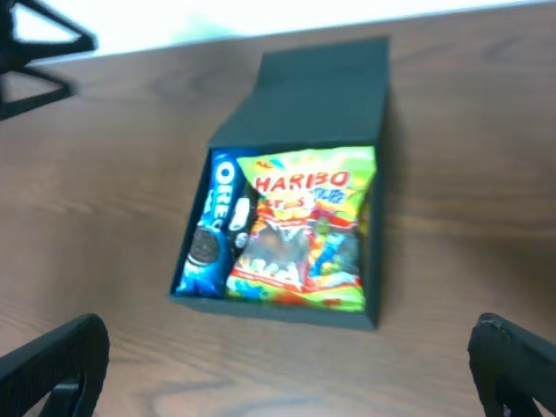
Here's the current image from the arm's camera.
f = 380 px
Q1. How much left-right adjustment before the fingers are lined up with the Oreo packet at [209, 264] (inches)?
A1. Left by 3.0 in.

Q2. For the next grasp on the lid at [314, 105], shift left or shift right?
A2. Right.

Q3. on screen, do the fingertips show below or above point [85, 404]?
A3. Above.

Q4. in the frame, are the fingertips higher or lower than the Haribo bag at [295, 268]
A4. Lower.

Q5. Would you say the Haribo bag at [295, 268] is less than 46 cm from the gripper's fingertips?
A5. Yep.

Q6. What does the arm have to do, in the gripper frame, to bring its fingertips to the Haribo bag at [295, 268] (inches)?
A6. Right by 0.3 in; down by 4.8 in; forward by 8.5 in.

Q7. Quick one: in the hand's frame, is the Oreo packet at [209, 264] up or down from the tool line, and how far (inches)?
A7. Down by 5.2 in.

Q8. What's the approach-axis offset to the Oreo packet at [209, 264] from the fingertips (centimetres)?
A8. Around 23.8 cm.

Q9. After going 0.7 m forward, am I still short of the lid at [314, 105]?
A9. Nope.

